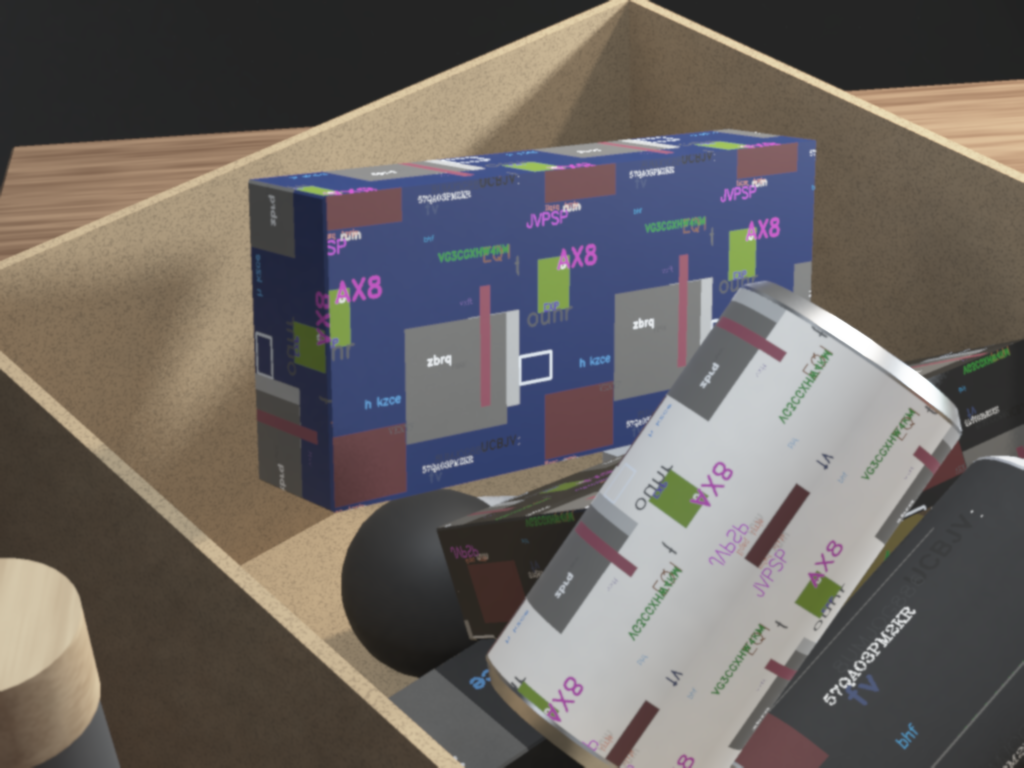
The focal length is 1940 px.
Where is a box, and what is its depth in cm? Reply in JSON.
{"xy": [502, 302], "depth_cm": 53.9}
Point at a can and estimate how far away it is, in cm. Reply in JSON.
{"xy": [723, 540], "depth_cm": 45.6}
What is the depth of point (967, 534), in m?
0.524
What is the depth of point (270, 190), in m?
0.516
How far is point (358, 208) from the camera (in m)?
0.503
